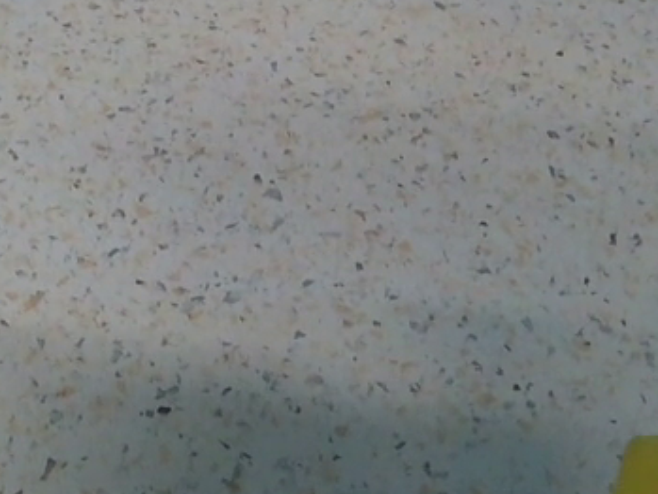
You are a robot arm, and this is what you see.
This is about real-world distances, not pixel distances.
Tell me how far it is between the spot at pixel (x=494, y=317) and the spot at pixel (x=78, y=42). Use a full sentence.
In the real scene, the spot at pixel (x=494, y=317) and the spot at pixel (x=78, y=42) are separated by 15.5 cm, point to point.

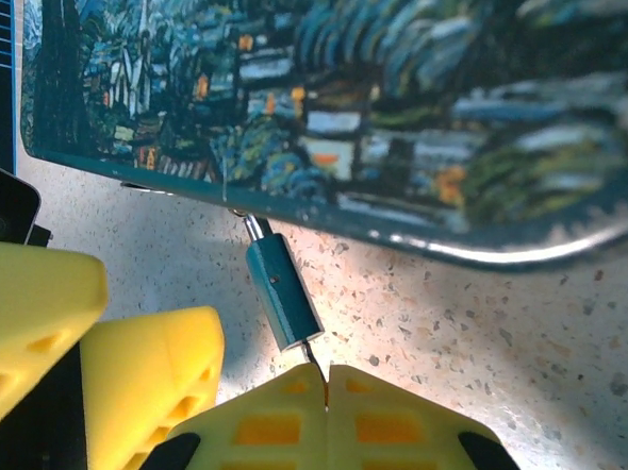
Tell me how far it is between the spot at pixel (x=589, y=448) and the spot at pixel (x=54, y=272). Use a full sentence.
In the real scene, the spot at pixel (x=589, y=448) and the spot at pixel (x=54, y=272) are separated by 11.9 cm, point to point.

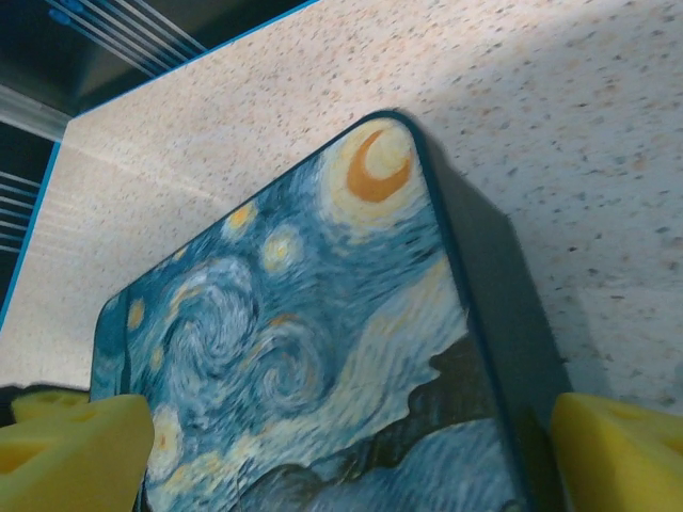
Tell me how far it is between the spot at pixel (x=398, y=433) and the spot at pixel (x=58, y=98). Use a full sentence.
In the real scene, the spot at pixel (x=398, y=433) and the spot at pixel (x=58, y=98) are separated by 73.4 cm, point to point.

